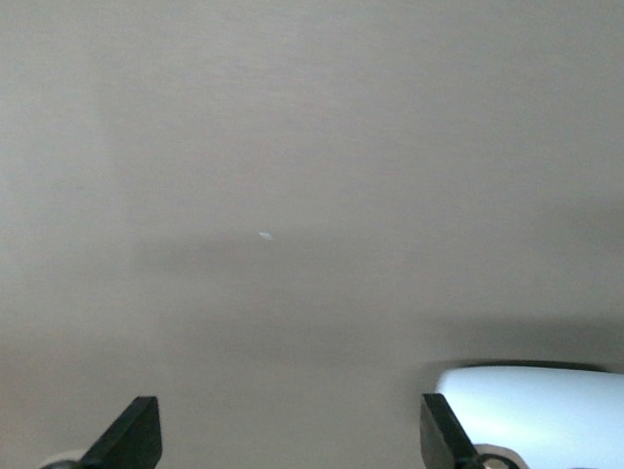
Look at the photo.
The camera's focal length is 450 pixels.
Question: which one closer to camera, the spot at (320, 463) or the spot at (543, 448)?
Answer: spot at (543, 448)

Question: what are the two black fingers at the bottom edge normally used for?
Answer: gripping and picking things up

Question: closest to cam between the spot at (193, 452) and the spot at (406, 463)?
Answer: spot at (406, 463)

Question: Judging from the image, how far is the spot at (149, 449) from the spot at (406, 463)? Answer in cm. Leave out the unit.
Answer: 26.9

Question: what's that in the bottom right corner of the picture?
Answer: it's a smooth, rounded, pale bluish-white object, only partly in view.

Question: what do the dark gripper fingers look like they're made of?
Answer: black plastic or metal, hard to tell which

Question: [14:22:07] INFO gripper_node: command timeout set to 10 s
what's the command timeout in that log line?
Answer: 10 s

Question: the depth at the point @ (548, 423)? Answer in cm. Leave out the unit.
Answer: 23.9

